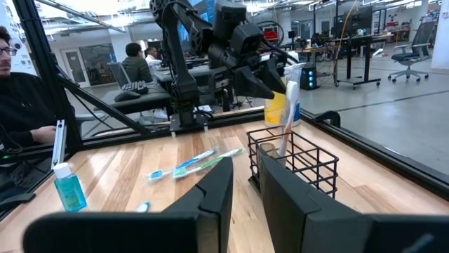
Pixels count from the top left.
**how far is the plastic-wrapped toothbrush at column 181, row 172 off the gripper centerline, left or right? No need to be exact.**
left 4 inches

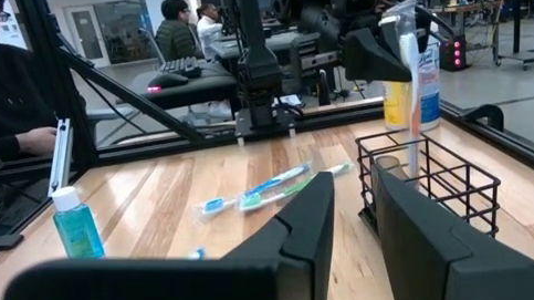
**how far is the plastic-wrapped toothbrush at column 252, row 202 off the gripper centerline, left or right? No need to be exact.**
left 4 inches

